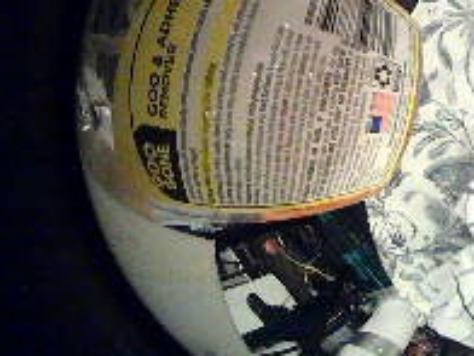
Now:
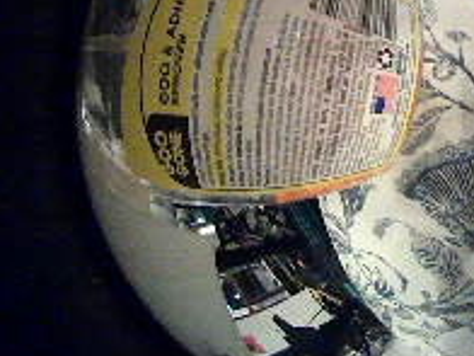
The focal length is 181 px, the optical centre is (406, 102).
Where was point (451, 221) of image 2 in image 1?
[446, 191]
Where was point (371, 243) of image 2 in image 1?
[398, 206]
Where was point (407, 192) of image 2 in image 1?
[427, 177]
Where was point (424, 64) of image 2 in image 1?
[446, 120]
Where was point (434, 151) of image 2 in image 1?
[444, 159]
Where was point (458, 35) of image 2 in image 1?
[463, 111]
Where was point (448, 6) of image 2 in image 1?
[462, 97]
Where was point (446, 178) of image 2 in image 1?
[447, 171]
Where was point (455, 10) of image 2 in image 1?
[465, 100]
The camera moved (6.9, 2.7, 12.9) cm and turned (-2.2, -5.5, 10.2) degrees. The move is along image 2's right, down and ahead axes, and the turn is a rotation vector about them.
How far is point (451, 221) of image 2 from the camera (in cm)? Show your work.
Same point in image 1: (446, 191)
Lens distortion: too large to triangulate
Depth by eye: about 9.7 cm
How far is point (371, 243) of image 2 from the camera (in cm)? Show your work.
Same point in image 1: (398, 206)
Lens distortion: too large to triangulate
Depth by eye: about 12.5 cm
